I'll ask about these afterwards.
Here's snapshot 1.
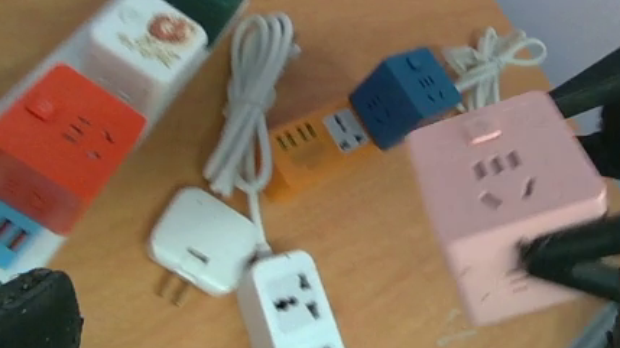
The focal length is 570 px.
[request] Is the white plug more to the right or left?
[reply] left
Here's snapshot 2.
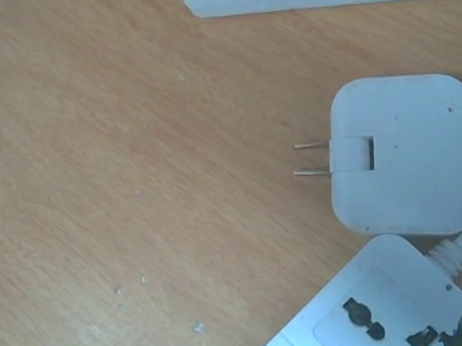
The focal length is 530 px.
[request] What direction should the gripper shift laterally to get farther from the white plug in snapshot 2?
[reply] left
